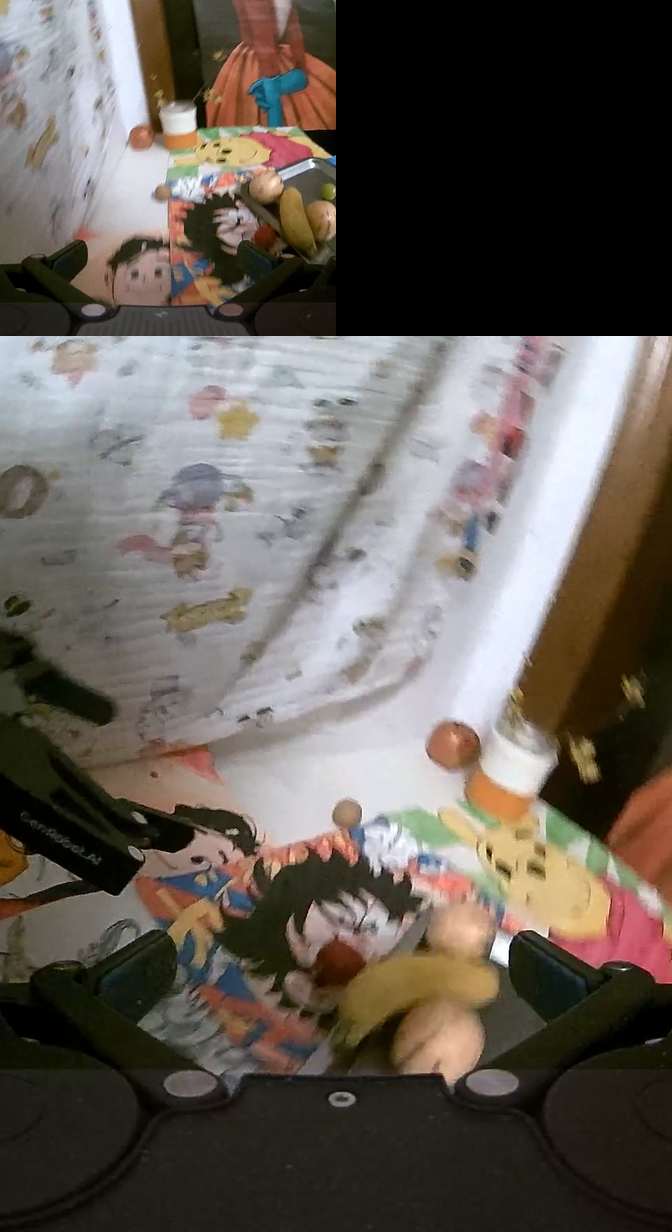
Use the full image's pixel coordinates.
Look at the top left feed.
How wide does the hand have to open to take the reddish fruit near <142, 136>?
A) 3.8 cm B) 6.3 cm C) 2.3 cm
B
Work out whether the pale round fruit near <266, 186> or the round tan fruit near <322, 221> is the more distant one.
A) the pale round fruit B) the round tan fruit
A
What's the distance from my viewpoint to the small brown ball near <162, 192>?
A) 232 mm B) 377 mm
B
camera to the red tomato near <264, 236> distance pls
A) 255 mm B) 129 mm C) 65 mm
A
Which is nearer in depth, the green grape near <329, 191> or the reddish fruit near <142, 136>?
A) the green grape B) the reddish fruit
A
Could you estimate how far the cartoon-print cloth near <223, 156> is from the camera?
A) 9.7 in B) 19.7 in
B
